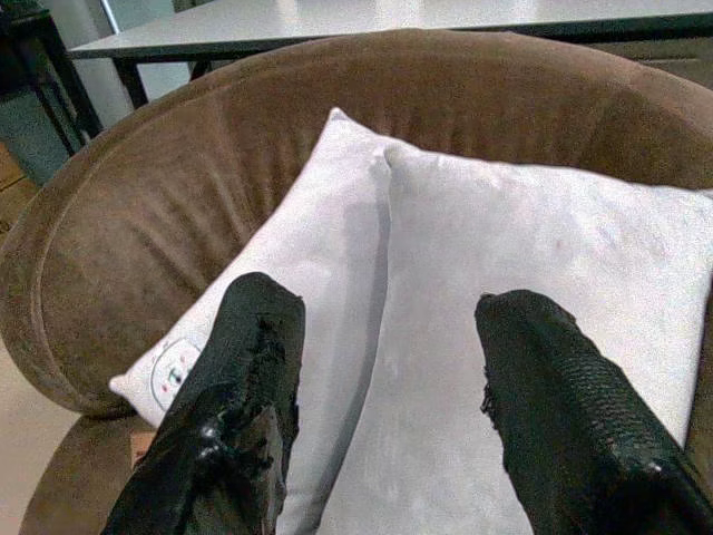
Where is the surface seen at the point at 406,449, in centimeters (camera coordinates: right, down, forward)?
(3.4, 12.9, 31.1)

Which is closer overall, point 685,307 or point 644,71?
point 685,307

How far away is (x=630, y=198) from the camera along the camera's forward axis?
1.136 ft

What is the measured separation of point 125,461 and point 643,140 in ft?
2.152

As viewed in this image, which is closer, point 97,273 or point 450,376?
point 450,376

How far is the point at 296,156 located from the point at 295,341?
52.9 cm

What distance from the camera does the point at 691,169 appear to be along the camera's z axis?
40.4 centimetres

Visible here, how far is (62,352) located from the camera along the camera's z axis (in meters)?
0.521

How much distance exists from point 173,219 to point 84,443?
0.305 meters

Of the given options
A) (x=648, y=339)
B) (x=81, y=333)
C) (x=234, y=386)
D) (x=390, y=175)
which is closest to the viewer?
(x=234, y=386)

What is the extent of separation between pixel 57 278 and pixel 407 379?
1.401 feet

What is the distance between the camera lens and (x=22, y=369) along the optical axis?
0.537m

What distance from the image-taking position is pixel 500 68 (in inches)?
20.39

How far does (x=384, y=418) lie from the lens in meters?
0.331

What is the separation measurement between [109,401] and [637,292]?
576 millimetres

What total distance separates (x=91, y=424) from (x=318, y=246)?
1.350 feet

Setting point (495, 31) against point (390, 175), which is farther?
point (495, 31)

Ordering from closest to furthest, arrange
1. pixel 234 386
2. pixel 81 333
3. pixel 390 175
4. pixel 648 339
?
pixel 234 386, pixel 648 339, pixel 390 175, pixel 81 333

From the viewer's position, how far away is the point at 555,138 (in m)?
0.487

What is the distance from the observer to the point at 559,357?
0.070 metres

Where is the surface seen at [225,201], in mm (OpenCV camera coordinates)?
(-175, -81, 600)

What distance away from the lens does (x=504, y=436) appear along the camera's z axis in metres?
0.090

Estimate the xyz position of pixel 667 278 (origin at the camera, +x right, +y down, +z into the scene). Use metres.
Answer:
(0.221, 0.011, 0.319)
